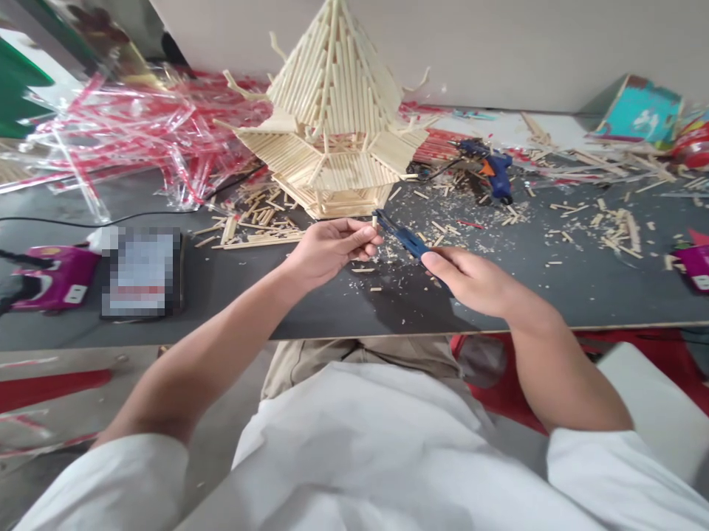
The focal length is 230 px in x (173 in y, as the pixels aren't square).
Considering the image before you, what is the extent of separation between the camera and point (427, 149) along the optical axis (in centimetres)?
40.5

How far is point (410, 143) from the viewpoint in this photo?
0.995 ft

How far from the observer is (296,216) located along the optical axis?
0.38m

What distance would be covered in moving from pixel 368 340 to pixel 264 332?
196 mm

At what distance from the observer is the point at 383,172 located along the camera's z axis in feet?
0.91

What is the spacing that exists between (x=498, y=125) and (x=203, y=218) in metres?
0.62

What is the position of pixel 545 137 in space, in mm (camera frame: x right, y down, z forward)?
(403, -357, 466)

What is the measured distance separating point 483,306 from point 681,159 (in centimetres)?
70.1

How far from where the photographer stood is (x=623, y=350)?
402mm

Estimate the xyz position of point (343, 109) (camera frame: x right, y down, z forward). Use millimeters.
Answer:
(-9, -189, 213)

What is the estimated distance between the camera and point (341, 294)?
1.054 feet

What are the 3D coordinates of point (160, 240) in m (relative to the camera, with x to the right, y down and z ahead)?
(-0.263, -0.046, 0.333)

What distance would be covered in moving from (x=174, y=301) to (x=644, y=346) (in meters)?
1.08

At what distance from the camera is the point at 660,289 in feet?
1.12

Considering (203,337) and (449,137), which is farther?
(449,137)

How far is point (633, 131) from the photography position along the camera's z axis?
0.46 m

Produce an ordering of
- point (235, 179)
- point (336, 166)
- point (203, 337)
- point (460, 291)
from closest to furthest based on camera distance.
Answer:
point (460, 291), point (203, 337), point (336, 166), point (235, 179)

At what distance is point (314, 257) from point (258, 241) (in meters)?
0.15

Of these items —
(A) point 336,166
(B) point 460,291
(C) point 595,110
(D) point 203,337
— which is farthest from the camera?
(C) point 595,110

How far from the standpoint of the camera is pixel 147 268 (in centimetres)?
33.6

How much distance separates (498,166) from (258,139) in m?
0.36

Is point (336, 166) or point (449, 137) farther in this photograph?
point (449, 137)

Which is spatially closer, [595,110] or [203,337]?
[203,337]
